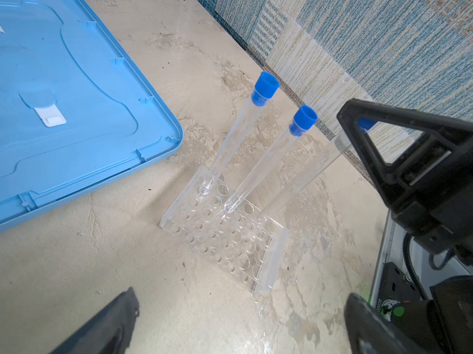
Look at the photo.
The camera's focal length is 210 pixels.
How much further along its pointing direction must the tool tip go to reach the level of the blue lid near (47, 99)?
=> About 7.7 inches.
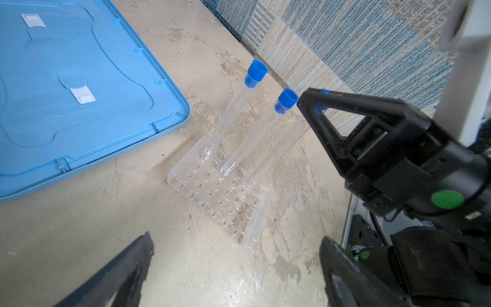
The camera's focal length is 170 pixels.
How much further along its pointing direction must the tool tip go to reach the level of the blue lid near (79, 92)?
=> About 7.0 inches.
